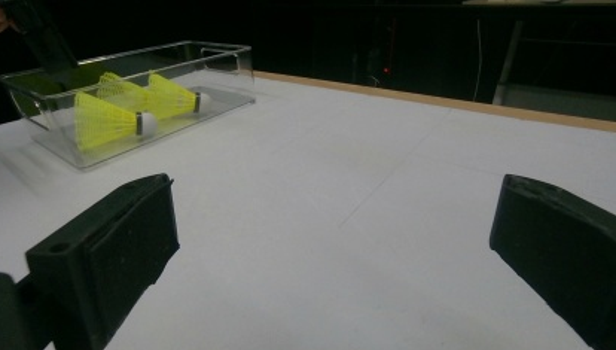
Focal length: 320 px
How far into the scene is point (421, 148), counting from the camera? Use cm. Around 32.9 cm
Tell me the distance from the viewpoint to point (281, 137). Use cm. Around 36.4 cm
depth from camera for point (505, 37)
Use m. Around 1.216 m
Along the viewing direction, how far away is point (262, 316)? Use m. Around 0.171 m
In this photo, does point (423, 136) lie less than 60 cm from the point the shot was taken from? Yes
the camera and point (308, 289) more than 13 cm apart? Yes
